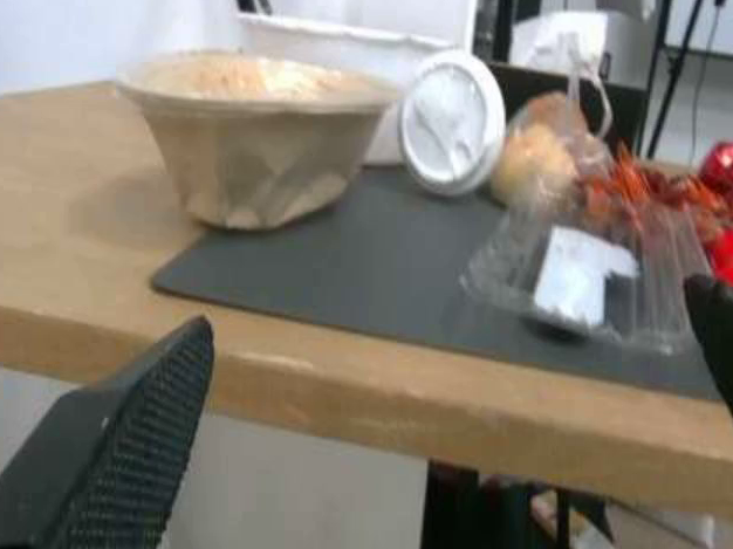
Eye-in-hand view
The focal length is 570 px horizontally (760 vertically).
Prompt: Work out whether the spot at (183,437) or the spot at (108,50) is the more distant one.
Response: the spot at (108,50)

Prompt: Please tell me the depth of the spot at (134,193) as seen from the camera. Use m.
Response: 0.386m

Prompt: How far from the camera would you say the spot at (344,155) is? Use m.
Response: 0.354m

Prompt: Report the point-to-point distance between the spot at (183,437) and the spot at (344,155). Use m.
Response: 0.264m

